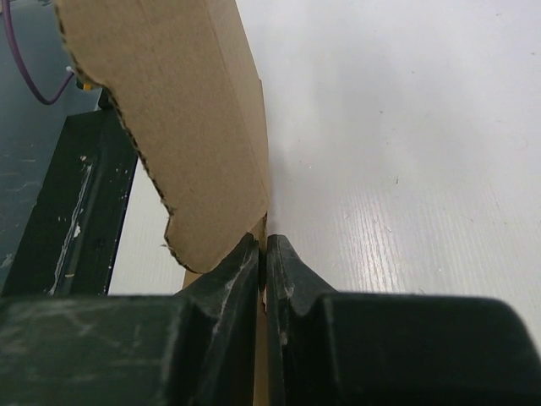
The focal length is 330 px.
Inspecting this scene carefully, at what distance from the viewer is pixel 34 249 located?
385 millimetres

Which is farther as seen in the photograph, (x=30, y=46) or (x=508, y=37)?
(x=30, y=46)

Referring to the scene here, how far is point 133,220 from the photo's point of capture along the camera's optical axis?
1.237 ft

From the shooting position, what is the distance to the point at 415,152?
1.100 ft

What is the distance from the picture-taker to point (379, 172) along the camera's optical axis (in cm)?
33.4

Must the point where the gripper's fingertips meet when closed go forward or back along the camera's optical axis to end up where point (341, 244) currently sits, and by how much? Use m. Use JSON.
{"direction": "forward", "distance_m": 0.159}

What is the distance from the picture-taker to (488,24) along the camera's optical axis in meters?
0.393

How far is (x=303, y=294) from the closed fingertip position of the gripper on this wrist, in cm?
7.1

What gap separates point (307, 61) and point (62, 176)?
13.96 inches

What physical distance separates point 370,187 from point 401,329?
31.2 cm

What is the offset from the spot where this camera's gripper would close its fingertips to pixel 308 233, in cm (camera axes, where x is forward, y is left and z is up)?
(17.2, -4.1, -1.3)

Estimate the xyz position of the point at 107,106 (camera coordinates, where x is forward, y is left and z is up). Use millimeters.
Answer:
(475, 232, 135)

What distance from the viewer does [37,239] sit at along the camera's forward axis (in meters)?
0.391

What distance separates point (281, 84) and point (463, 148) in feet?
0.735

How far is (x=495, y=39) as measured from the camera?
0.380 meters

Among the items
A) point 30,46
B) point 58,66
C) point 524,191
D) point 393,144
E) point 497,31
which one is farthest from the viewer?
point 30,46

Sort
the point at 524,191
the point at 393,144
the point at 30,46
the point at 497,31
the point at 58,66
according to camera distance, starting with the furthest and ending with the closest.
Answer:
the point at 30,46 → the point at 58,66 → the point at 497,31 → the point at 393,144 → the point at 524,191

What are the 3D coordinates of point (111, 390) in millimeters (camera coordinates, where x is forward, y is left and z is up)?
(28, 13, -16)

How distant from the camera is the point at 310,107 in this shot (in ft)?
1.293

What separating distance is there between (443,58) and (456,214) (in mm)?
201

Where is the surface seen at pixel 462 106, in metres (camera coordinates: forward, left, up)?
(0.348, -0.206, 0.100)

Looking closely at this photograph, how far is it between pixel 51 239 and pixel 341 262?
0.333 meters

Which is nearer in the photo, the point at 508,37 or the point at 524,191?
the point at 524,191

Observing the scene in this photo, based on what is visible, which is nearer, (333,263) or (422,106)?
(333,263)

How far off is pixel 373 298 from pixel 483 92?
0.404 meters

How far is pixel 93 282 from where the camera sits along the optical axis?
0.350 metres

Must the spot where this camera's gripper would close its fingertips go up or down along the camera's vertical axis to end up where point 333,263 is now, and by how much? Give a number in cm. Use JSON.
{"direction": "down", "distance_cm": 3.9}
